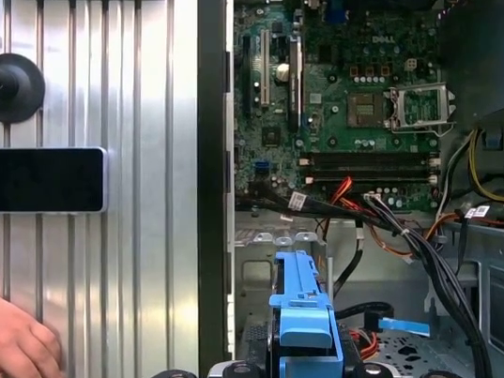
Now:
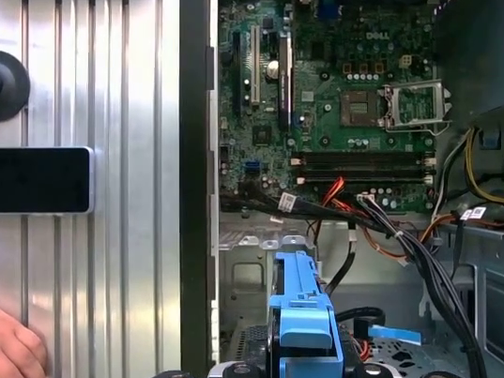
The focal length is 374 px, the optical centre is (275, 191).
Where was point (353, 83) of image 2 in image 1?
[360, 86]
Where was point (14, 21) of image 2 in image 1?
[29, 25]
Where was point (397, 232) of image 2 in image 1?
[403, 230]
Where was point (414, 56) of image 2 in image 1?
[419, 60]
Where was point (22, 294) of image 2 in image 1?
[37, 291]
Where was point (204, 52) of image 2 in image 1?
[220, 57]
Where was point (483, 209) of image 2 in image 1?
[487, 208]
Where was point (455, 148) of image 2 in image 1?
[459, 149]
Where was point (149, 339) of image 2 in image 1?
[161, 335]
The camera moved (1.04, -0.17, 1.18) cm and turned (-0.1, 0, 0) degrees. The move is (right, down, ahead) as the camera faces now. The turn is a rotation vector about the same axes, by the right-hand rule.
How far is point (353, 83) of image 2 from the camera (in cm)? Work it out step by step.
Match in image 1: (360, 86)
Lens distortion: small
Corrected for the turn = (360, 86) rotated by (0.1, 0, 0) degrees = (360, 85)
Shift in x = 360 - 353 = 7 px, too small to triangulate
Depth by eye ≈ 42.3 cm
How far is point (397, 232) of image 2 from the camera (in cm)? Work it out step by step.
Match in image 1: (403, 230)
Lens distortion: small
Corrected for the turn = (403, 230) rotated by (0.1, 0, 0) degrees = (403, 229)
Shift in x = 403 - 397 = 6 px, too small to triangulate
Depth by eye ≈ 35.5 cm
